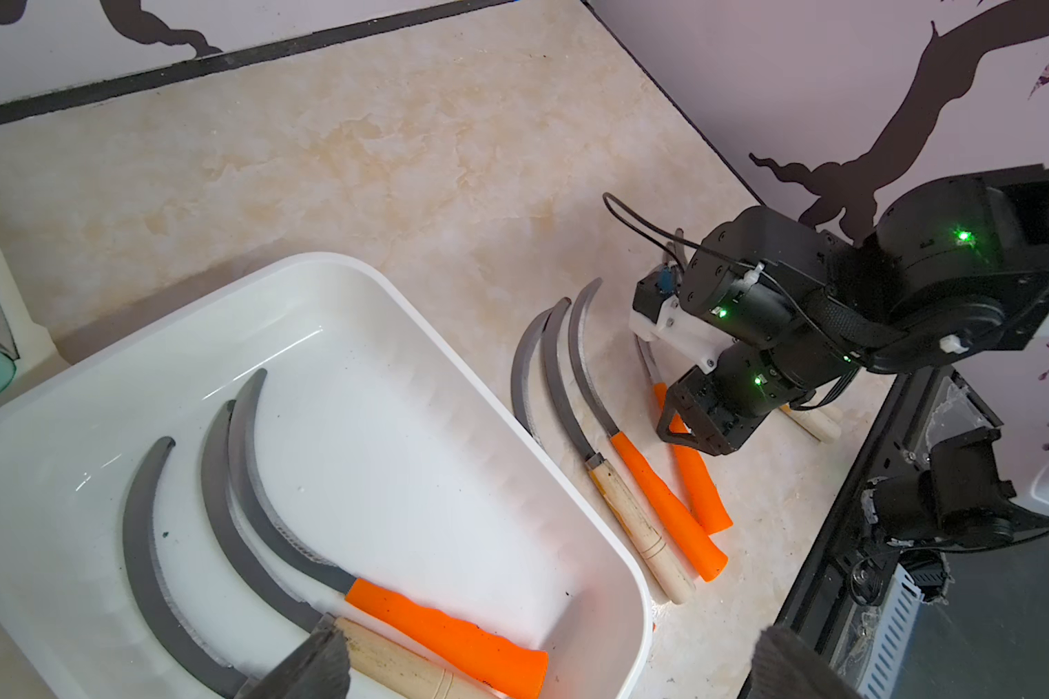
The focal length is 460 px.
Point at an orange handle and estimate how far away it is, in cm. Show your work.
Location: (501, 664)
Opposite edges: (348, 602), (544, 680)
Apparent size = √((544 − 348)² + (680 − 602)²) = 211 px
Physical size ≈ 14.3 cm
Depth = focal length × physical size ÷ apparent size = 460 × 14.3 ÷ 211 = 31.2 cm
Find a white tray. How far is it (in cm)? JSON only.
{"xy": [410, 480], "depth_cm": 35.7}
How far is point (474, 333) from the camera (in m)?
0.424
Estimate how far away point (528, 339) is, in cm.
44.1
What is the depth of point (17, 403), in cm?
23.1
